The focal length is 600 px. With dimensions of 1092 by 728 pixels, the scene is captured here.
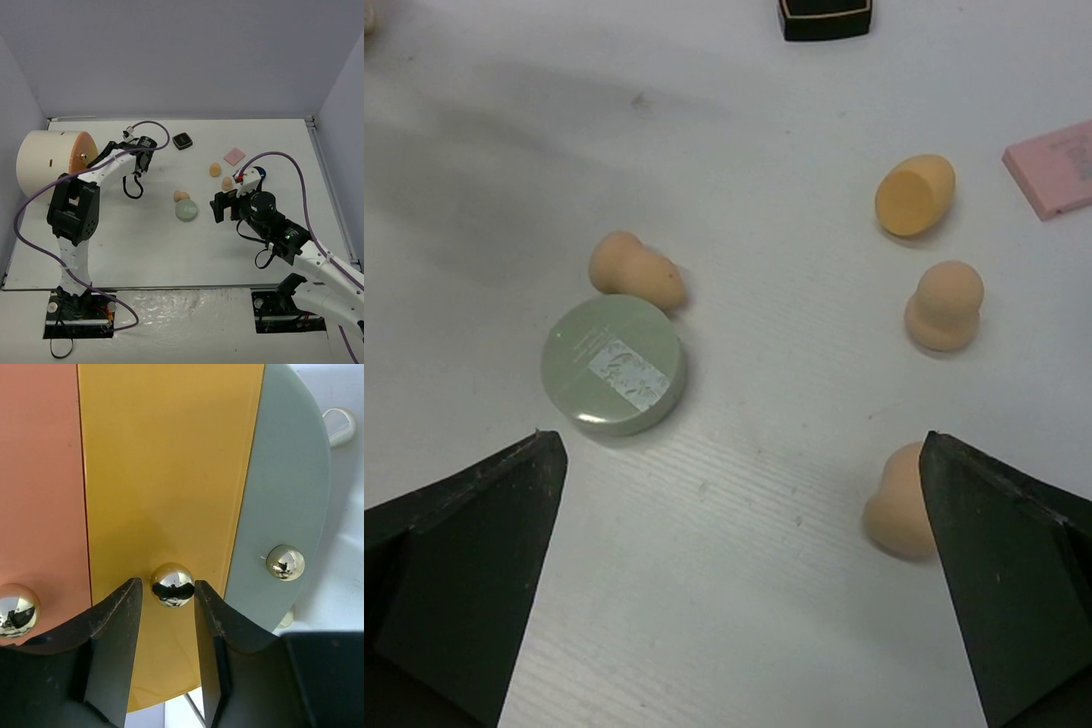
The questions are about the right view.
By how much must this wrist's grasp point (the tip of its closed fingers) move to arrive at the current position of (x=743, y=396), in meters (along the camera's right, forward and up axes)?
(0.006, 0.184, 0.002)

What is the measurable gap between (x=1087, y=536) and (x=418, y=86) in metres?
0.52

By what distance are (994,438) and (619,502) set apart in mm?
201

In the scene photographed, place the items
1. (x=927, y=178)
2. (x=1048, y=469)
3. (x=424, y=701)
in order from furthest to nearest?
1. (x=927, y=178)
2. (x=1048, y=469)
3. (x=424, y=701)

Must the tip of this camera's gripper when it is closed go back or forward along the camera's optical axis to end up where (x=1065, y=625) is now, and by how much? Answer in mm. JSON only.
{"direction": "back", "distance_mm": 70}

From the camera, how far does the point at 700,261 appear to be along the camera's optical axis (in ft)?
1.21

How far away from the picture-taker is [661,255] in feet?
1.13

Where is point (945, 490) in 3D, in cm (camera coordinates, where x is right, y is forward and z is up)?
(4.7, 12.8, -2.7)

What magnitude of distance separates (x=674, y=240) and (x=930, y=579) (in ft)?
0.79

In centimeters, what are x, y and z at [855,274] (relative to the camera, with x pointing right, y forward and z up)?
(7.6, 35.5, 5.4)

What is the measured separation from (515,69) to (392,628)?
0.46m

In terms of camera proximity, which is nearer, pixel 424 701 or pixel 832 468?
pixel 424 701

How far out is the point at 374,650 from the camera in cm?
7.6

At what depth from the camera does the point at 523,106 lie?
0.43 m

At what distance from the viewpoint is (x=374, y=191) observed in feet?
1.35

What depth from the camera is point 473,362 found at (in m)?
0.36

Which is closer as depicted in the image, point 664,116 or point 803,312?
point 803,312

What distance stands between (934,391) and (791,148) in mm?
186

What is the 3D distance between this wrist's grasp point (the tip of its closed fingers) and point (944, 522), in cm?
5.1

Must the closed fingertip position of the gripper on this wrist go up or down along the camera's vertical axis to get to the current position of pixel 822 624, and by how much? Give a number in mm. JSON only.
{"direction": "down", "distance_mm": 106}

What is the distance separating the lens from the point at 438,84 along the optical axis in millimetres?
444

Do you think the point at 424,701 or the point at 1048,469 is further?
the point at 1048,469

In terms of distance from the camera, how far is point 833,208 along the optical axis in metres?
0.37

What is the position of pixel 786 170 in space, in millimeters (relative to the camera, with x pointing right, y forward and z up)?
(38, 386, 125)

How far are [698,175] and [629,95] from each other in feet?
0.29

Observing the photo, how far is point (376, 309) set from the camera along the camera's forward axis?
14.85 inches

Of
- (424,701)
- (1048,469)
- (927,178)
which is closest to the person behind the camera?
(424,701)
